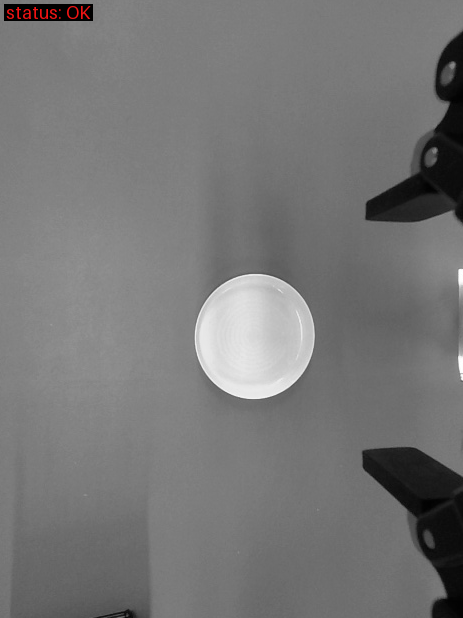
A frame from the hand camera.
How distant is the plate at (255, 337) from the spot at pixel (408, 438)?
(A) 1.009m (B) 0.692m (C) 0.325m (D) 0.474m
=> C
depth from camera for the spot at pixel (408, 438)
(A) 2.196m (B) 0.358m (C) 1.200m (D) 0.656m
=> D
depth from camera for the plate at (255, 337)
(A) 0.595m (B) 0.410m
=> A
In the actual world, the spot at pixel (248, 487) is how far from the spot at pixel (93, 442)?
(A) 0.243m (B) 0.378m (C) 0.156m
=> A
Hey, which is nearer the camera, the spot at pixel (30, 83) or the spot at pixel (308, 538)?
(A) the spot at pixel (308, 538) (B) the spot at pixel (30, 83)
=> B
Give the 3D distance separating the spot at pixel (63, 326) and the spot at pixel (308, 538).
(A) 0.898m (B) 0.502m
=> B
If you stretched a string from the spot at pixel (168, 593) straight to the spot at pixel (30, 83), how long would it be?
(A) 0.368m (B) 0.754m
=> B
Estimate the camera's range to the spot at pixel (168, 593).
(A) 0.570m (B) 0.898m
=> A
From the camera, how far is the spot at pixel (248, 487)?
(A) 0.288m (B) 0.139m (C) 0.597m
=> C
